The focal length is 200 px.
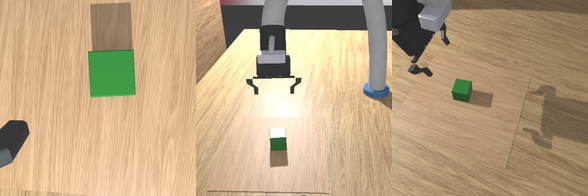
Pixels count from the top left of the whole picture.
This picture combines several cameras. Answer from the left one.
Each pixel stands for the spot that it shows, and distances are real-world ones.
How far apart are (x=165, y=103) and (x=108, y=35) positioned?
0.106 metres

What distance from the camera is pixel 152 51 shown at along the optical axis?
0.785ft

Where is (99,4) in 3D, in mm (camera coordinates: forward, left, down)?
(244, -3, -108)

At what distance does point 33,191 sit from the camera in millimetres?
253

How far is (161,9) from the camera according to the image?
23.8 cm

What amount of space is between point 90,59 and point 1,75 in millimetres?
117

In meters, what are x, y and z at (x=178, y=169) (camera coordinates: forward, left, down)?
(0.236, -0.098, 0.088)

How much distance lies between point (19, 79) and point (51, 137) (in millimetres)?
78

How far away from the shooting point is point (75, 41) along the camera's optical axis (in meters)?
0.247

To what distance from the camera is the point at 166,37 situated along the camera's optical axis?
238 mm

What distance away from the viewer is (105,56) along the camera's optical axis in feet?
0.655

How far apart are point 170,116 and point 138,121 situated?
0.038 meters

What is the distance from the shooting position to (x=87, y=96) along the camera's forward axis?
24.6 cm

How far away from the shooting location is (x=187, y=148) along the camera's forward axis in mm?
235

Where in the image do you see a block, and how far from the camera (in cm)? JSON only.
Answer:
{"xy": [111, 73], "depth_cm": 19.9}
